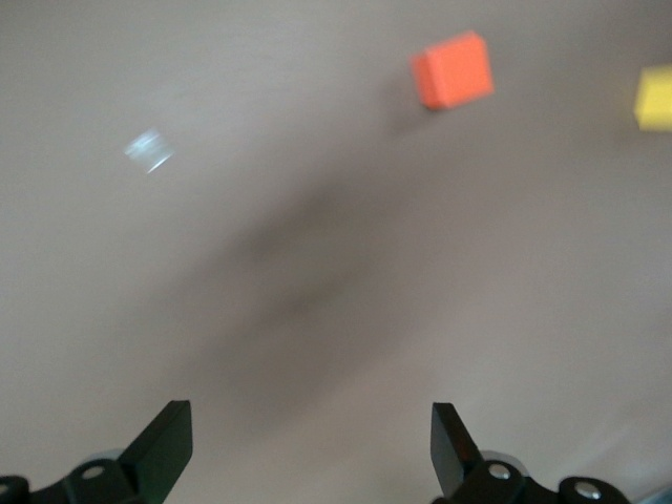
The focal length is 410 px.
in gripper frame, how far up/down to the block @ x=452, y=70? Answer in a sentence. For the arm to point straight at the block @ x=452, y=70, its up/down shift in the tool frame is 8.5 inches up.
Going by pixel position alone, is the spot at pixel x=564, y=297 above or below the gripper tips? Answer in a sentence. The spot at pixel x=564, y=297 appears above the gripper tips in the photo.
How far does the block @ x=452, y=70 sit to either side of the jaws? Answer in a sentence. In the left-right direction, the block @ x=452, y=70 is displaced from the claw by 4.5 inches to the right.
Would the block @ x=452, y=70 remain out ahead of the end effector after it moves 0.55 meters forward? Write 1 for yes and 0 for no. 0
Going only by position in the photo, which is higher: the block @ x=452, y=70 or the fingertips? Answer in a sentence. The block @ x=452, y=70 is higher in the photo.
